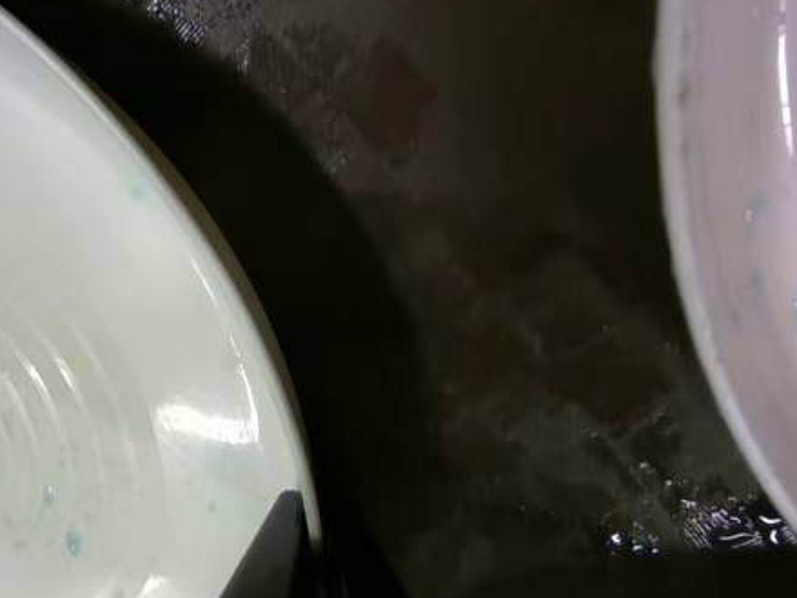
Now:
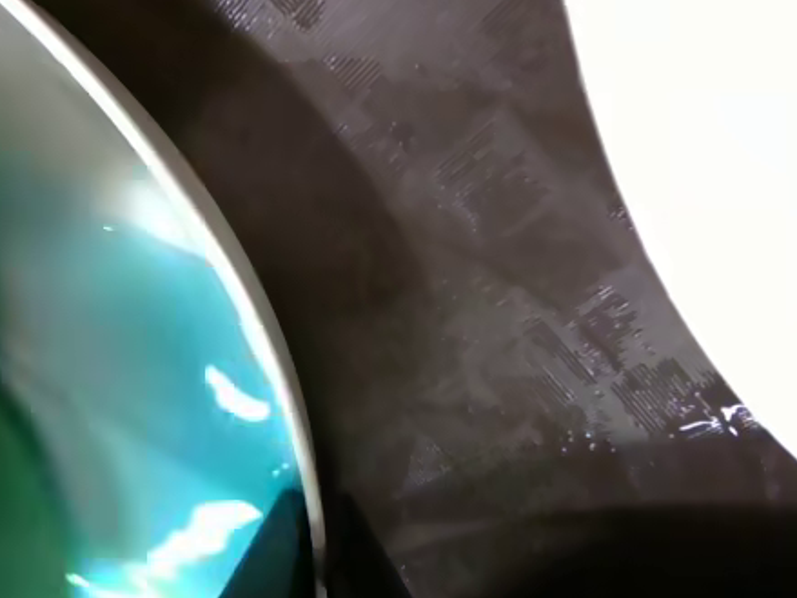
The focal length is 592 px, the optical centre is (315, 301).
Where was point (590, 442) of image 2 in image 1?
[636, 547]
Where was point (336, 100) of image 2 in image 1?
[417, 230]
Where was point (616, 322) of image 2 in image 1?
[666, 440]
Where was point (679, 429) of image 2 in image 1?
[721, 539]
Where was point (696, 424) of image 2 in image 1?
[738, 535]
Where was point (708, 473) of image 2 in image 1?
[751, 585]
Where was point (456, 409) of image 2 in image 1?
[509, 510]
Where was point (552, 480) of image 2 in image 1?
[598, 582]
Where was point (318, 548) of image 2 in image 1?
on the gripper
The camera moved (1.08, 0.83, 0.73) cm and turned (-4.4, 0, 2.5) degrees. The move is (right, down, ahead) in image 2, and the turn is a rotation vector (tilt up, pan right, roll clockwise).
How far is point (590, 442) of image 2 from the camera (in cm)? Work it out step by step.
Same point in image 1: (636, 547)
Lens distortion: small
Corrected for the turn = (636, 547) rotated by (4.4, 0, -2.5) degrees = (636, 482)
Shift in x = 636 - 590 = 46 px
Pixels from centre = 636 - 315 = 321 px
Depth = (focal length * move right - pixels from centre * move ahead) / shift = (592 * 1.08 - 321 * 0.73) / 46 = (639.36 - 234.33) / 46 = 405.03 / 46 = 8.8 cm
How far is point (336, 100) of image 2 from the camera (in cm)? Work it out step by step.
Same point in image 1: (417, 230)
Lens distortion: small
Corrected for the turn = (417, 230) rotated by (4.4, 0, -2.5) degrees = (414, 179)
Shift in y = 179 - 100 = 79 px
Pixels from centre = 179 - 301 = -122 px
Depth = (focal length * move down - pixels from centre * move ahead) / shift = (592 * 0.83 - (-122) * 0.73) / 79 = (491.36 - (-89.06)) / 79 = 580.42 / 79 = 7.3 cm
